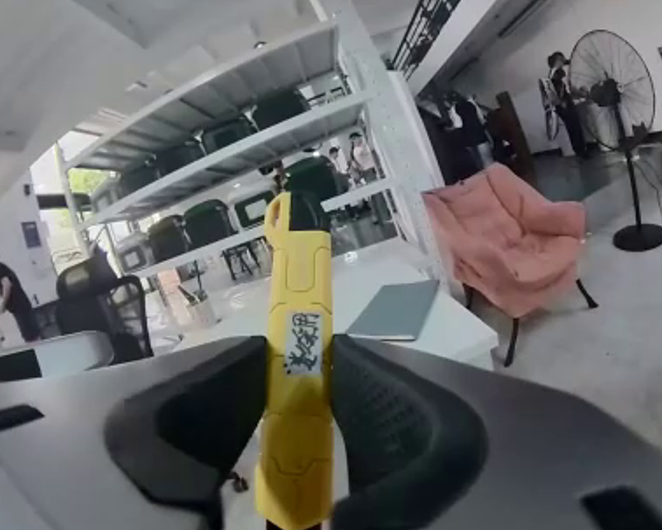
[request] Need to know if the surface at <457, 216> is further from the camera than the surface at <535, 181>.
A. Yes B. No
[reply] B
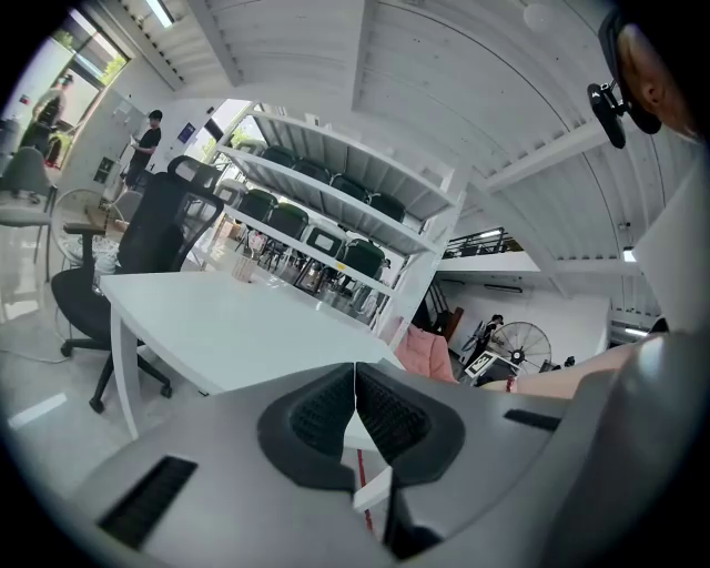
[request] Need to know if the surface at <478, 163> is further from the camera than the surface at <232, 173>.
A. Yes B. No
[reply] B
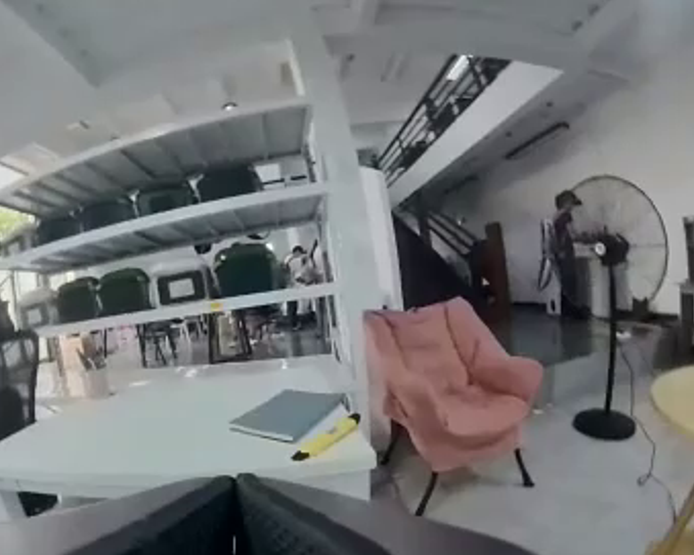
[request] Need to know if the surface at <410, 300> is further from the camera than the surface at <506, 451>.
A. Yes B. No
[reply] A
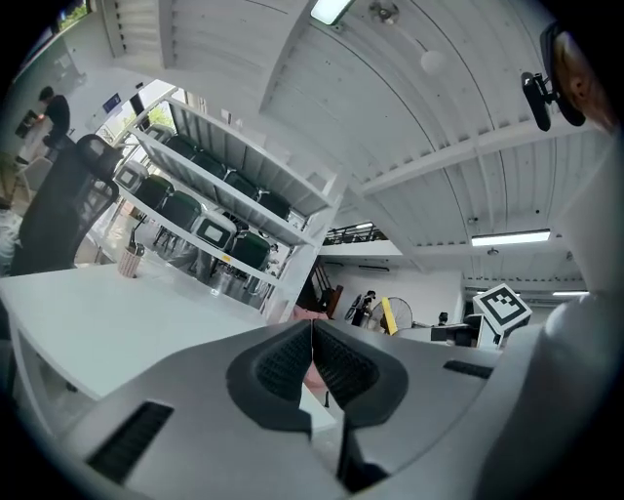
[request] Need to know if the surface at <444, 211> is further from the camera than the surface at <260, 162>.
A. Yes B. No
[reply] A
